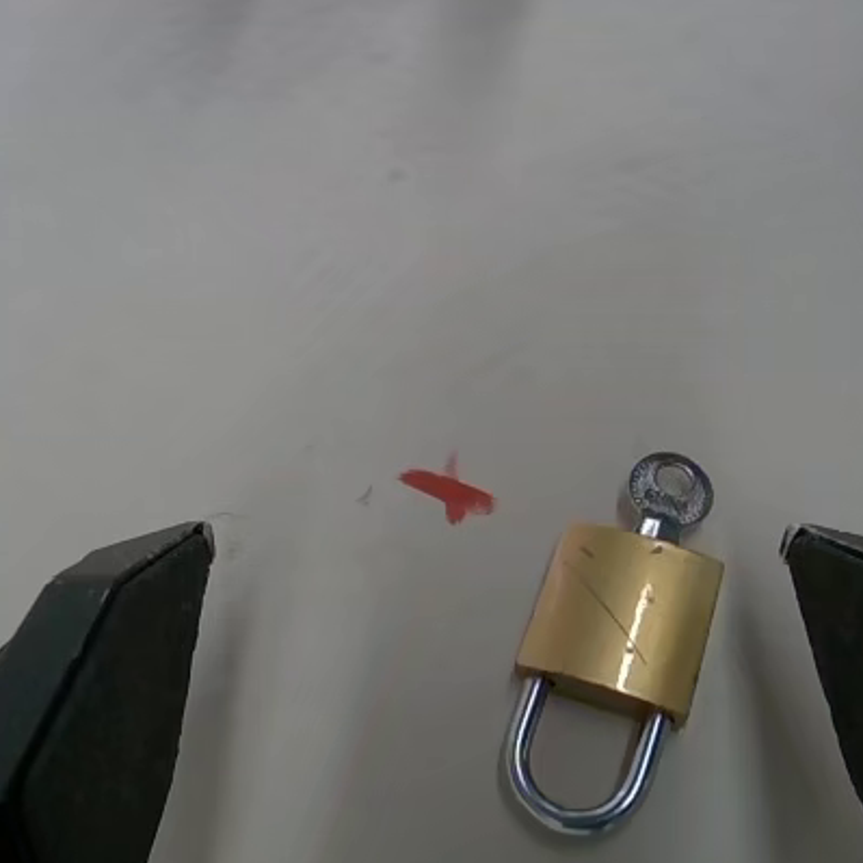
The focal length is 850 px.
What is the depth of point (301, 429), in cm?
13.6
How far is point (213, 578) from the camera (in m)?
0.13
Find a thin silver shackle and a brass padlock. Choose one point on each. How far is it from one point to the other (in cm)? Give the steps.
Thin silver shackle: at (671, 487), depth ≈ 12.0 cm
Brass padlock: at (619, 628), depth ≈ 10.7 cm
Gap in the image plane ≈ 2.1 cm
Depth gap = 12.0 − 10.7 = 1.3 cm
Straight-line distance = √(gap in the image plane² + depth gap²) = √(2.1² + 1.3²) = 2.5 cm
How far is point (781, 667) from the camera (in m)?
0.11
